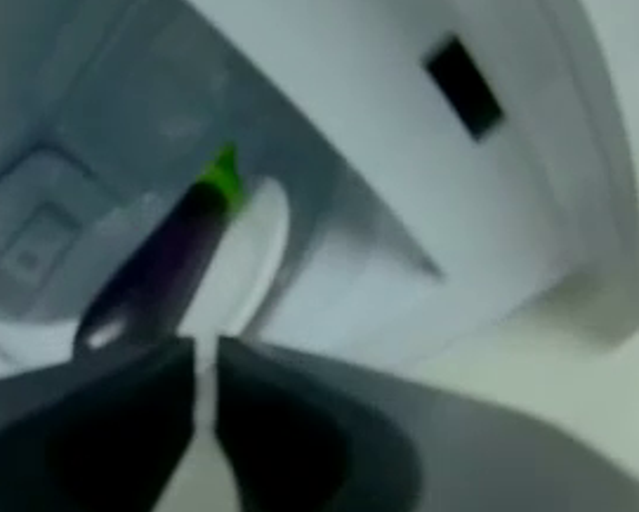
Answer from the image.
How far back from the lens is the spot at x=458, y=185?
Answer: 0.089 m.
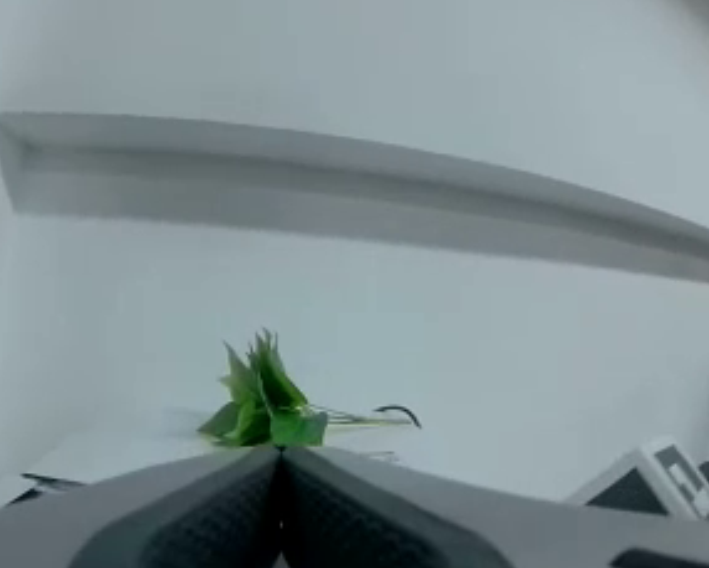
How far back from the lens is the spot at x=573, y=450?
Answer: 0.984 m.
